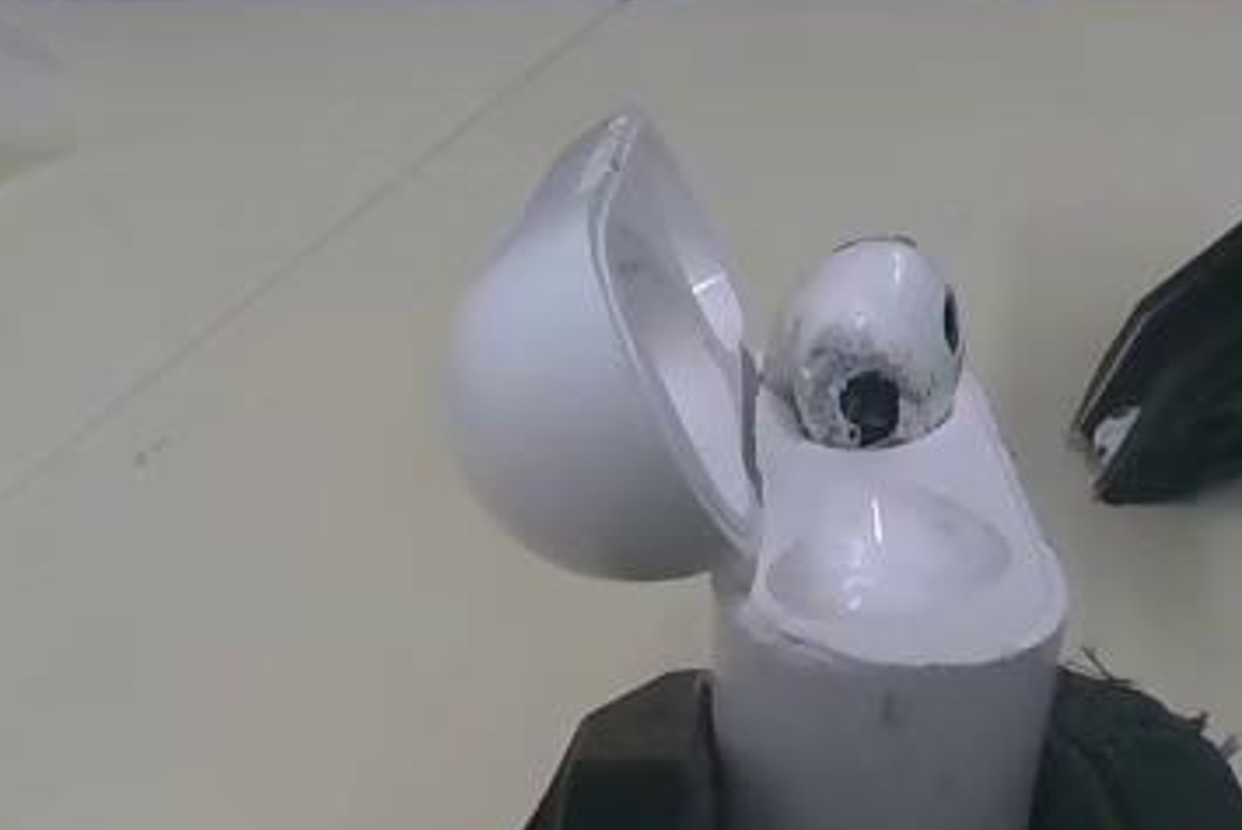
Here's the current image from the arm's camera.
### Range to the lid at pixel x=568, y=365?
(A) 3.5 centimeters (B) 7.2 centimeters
(B) 7.2 centimeters

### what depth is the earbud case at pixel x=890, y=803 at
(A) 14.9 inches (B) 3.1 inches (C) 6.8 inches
(B) 3.1 inches

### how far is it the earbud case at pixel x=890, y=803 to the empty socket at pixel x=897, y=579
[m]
0.013 meters

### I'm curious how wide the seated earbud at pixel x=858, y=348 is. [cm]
1.2 centimeters

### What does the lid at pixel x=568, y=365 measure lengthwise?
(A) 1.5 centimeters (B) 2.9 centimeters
(B) 2.9 centimeters

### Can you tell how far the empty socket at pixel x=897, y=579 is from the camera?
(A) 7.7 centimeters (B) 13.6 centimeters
(A) 7.7 centimeters

